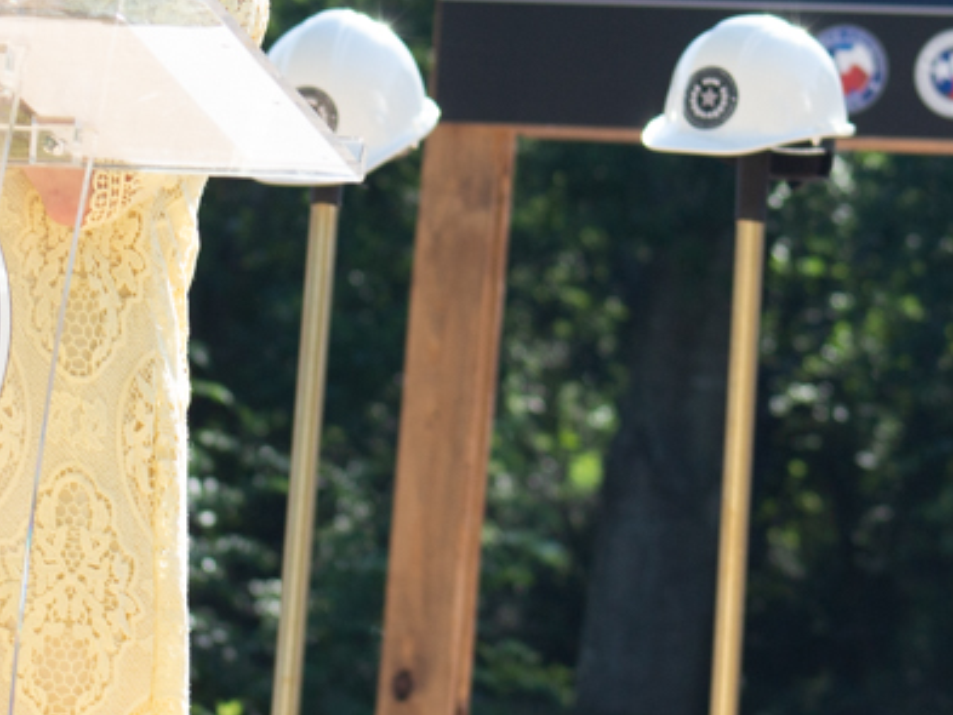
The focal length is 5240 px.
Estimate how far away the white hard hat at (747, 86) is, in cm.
640.2
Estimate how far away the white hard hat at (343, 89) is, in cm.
662.5
